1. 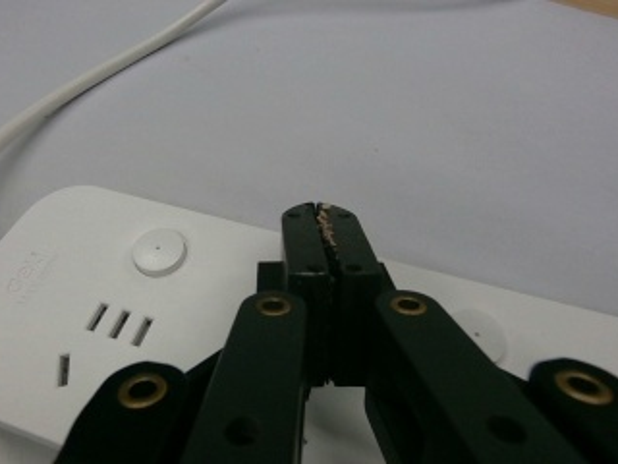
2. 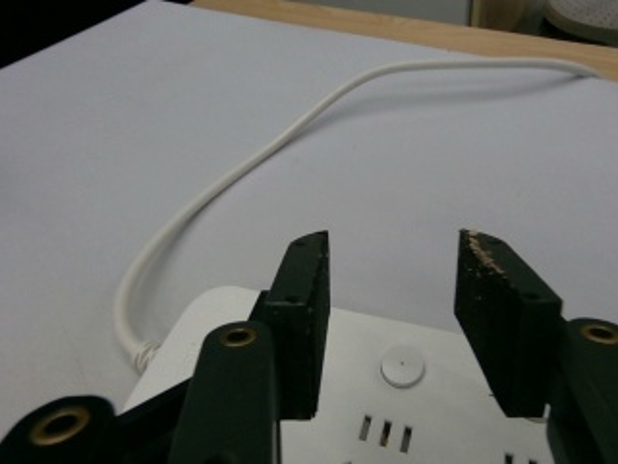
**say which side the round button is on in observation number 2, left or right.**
right

